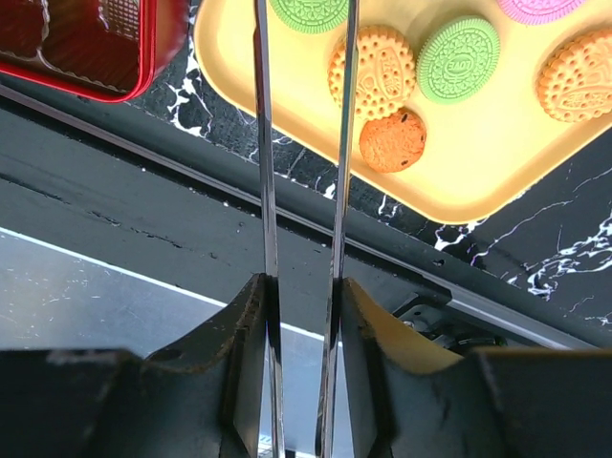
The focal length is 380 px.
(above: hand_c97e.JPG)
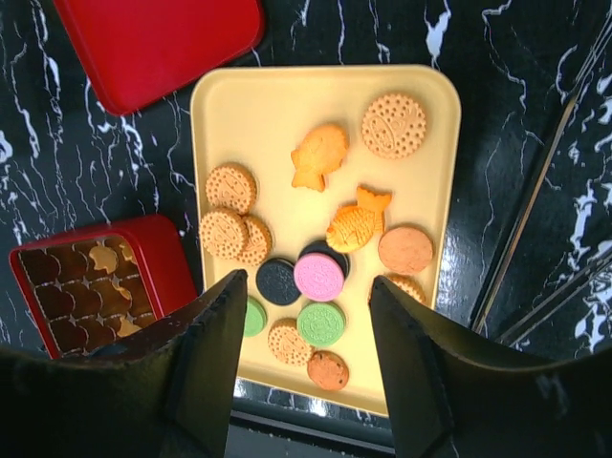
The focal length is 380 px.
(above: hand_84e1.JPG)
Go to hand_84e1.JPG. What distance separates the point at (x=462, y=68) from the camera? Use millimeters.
The depth is 260 millimetres.
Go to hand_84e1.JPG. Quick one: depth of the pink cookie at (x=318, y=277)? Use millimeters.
It's about 324 millimetres away.
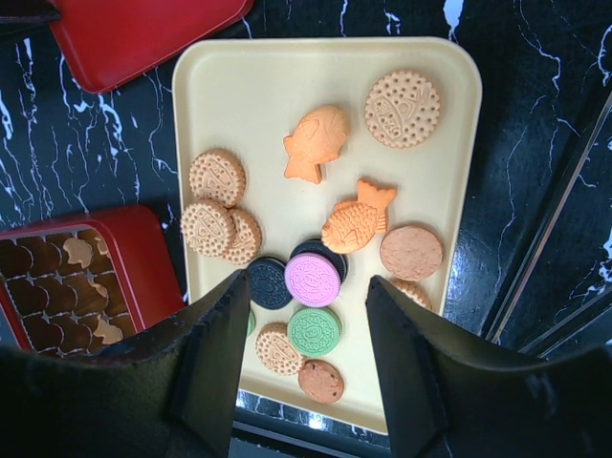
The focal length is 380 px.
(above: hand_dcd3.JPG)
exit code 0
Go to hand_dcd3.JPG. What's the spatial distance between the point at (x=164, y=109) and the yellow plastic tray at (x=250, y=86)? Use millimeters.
roughly 85 millimetres
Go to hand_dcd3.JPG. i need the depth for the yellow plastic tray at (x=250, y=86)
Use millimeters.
276 millimetres or so.
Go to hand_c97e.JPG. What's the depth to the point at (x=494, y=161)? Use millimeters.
Depth: 243 millimetres.
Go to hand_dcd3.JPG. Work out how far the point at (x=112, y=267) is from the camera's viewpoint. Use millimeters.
That's 336 millimetres.
